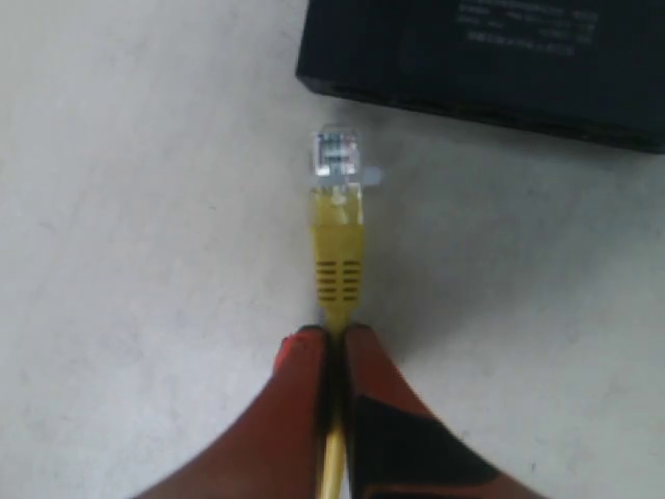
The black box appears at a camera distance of 9.4 centimetres.
